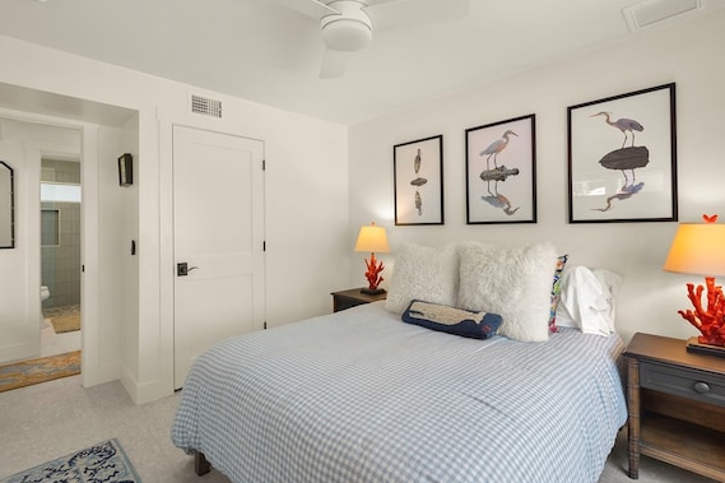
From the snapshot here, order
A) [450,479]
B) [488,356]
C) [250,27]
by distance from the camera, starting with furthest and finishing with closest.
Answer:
1. [250,27]
2. [488,356]
3. [450,479]

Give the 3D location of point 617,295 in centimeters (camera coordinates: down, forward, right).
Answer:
(33, 224, 157)

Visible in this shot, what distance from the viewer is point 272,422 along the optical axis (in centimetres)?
128

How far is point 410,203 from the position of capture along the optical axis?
342 cm

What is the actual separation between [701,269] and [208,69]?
10.3 ft

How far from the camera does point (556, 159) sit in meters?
2.53

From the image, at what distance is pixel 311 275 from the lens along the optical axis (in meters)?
3.75

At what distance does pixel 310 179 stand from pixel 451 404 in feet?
9.47

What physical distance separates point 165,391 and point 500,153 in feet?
10.4

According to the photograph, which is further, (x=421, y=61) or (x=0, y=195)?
(x=0, y=195)

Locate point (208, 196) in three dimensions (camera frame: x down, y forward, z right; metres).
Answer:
(-0.37, 3.00, -1.29)

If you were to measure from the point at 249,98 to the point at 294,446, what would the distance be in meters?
2.88

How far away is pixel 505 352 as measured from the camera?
176cm

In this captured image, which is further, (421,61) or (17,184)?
(17,184)

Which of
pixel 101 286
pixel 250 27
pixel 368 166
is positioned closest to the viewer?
pixel 250 27

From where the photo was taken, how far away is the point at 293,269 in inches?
142

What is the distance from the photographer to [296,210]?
3603 mm

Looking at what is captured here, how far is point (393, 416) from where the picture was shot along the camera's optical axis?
3.82ft

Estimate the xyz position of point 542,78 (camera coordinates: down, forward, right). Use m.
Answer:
(-1.16, 2.57, 1.28)

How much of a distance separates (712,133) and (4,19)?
393 cm

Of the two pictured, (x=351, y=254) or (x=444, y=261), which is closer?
(x=444, y=261)

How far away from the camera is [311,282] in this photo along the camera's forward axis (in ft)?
12.3

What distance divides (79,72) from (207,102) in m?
0.84
